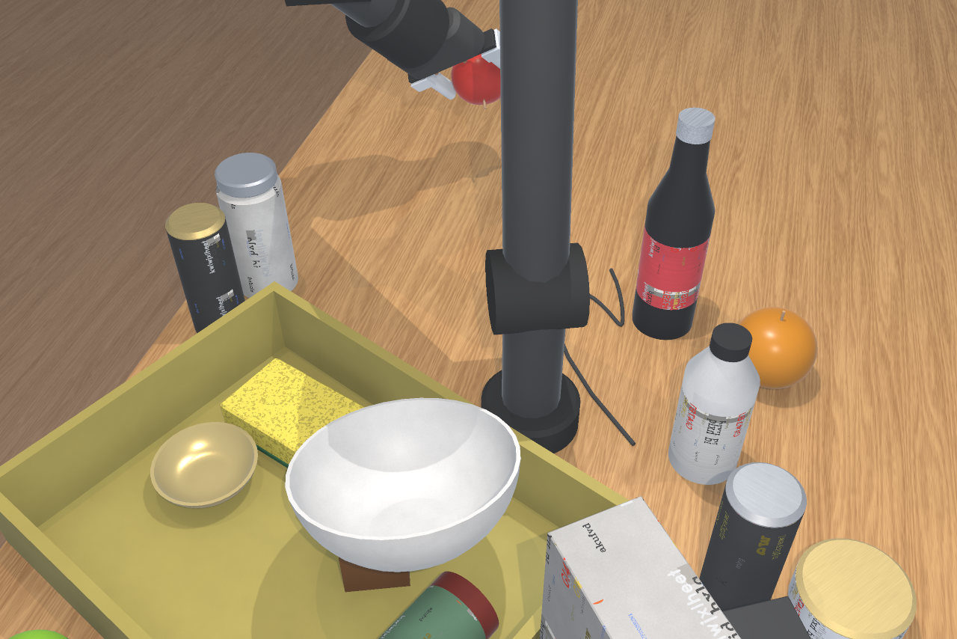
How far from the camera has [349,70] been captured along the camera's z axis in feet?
9.012

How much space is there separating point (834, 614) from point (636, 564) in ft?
0.845

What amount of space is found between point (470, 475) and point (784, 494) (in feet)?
0.754

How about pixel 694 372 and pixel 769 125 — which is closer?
pixel 694 372

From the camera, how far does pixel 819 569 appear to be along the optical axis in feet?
2.313

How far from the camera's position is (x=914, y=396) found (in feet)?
2.873

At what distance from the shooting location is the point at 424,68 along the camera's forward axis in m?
0.954

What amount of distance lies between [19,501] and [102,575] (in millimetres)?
88

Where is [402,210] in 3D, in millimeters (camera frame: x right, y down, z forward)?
(-86, -124, 1086)

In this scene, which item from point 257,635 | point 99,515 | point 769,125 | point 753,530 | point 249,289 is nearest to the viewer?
point 753,530

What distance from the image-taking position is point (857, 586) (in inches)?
27.34

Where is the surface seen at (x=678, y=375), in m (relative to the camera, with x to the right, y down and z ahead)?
(0.188, 0.052, 0.897)

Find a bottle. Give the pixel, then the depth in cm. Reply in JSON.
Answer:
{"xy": [677, 234], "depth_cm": 84.3}

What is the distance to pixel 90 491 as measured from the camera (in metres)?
0.800

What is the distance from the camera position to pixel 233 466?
2.668 ft

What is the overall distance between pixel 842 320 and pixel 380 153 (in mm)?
570

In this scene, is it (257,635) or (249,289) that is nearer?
(257,635)

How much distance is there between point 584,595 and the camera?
490 millimetres
